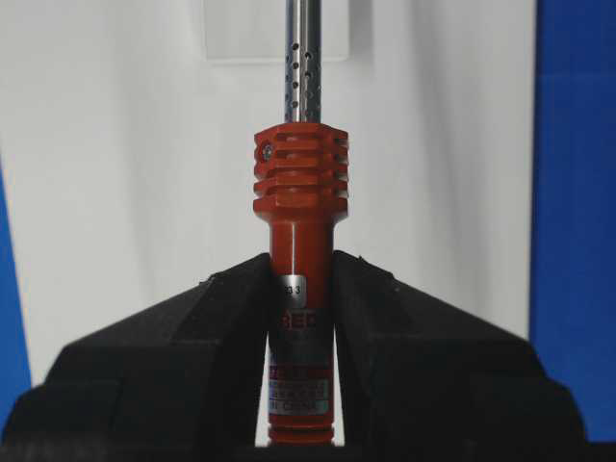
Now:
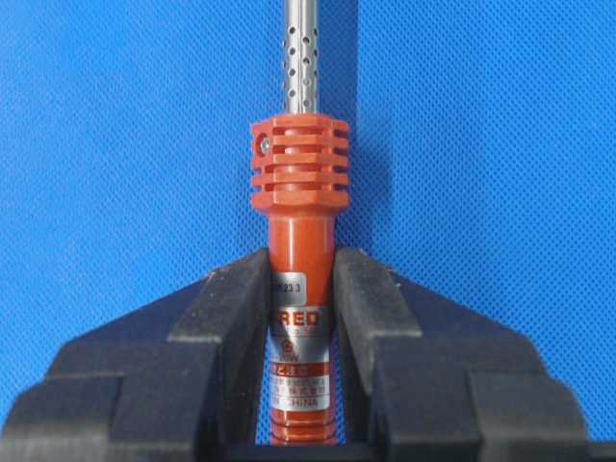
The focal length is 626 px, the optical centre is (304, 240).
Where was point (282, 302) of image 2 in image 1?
moved
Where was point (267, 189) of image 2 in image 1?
moved
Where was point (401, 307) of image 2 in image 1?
on the gripper
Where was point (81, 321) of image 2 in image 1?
out of view
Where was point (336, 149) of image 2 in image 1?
moved
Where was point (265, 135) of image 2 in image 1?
moved
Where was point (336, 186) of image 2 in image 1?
moved
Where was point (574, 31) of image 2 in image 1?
out of view
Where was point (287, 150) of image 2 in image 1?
moved
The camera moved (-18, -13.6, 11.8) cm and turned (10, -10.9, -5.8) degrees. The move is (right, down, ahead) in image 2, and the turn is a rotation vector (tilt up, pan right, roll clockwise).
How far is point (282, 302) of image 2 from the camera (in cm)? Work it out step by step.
Match in image 1: it moved, so can't triangulate
Depth by eye ≈ 15.0 cm
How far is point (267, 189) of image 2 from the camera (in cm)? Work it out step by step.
Match in image 1: it moved, so can't triangulate
Depth by eye ≈ 15.2 cm
